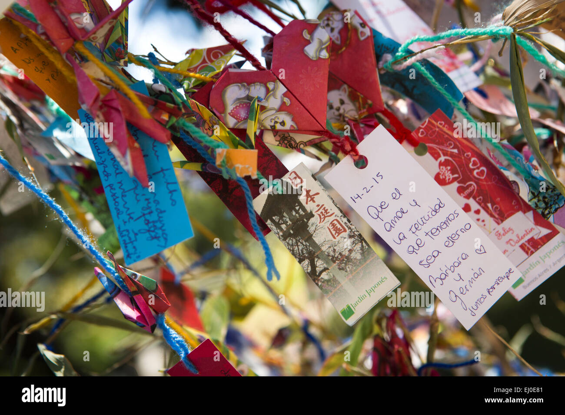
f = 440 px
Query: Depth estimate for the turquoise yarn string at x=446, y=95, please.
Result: 0.214m
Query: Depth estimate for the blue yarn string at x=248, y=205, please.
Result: 0.181m
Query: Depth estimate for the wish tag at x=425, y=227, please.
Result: 0.206m
